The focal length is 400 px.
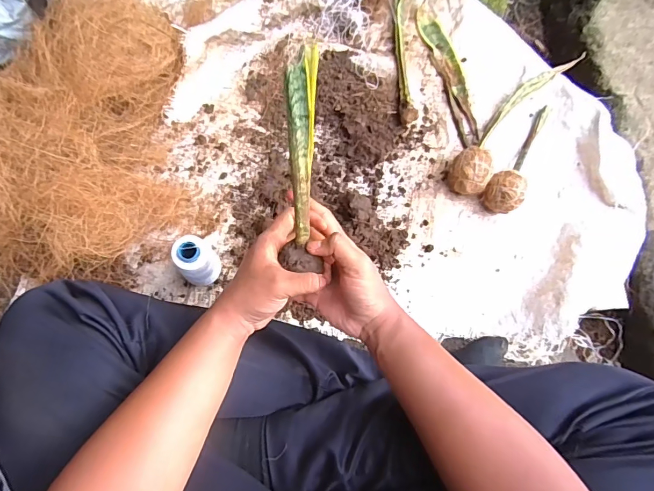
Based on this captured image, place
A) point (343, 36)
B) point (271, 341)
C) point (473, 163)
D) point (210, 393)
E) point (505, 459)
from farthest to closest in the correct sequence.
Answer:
point (343, 36) > point (473, 163) > point (271, 341) > point (210, 393) > point (505, 459)

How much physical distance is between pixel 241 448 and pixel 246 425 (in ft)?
0.080

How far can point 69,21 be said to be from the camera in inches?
19.96

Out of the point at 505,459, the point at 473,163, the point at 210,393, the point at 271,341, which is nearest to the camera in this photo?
the point at 505,459

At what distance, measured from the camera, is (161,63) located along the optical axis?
57.2 centimetres

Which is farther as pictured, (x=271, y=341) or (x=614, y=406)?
(x=271, y=341)

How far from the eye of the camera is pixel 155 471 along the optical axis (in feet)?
1.086

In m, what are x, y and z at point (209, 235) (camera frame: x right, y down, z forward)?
(-0.182, -0.014, 0.592)

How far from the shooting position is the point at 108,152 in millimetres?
555

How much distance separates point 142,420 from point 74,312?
14.0 cm

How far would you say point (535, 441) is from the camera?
34.4 cm

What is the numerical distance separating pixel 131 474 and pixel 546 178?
2.403 feet

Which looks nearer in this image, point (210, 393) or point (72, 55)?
point (210, 393)

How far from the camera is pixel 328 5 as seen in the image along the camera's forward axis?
2.311 ft

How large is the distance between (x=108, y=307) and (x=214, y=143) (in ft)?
1.059

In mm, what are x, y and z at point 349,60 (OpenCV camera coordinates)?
(32, -307, 697)

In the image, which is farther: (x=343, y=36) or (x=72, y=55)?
(x=343, y=36)

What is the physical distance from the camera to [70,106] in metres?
0.526

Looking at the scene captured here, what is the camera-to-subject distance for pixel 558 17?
2.875ft

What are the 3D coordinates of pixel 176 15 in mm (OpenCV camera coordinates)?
(-261, -390, 678)

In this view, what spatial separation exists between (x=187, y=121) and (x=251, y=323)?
15.27 inches

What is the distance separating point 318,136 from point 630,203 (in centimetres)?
51.0

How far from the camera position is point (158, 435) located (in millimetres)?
344
